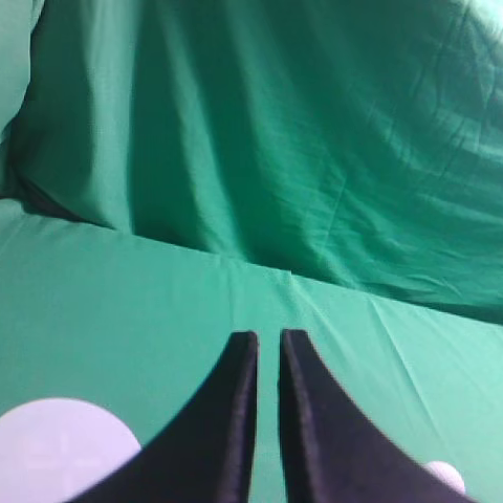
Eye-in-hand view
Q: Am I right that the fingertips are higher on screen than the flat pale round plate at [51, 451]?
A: Yes.
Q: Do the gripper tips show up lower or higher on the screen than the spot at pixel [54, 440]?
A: The gripper tips are higher in the picture.
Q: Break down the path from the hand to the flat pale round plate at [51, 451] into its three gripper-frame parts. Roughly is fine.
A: Travel 15 centimetres left, 21 centimetres down and 19 centimetres forward.
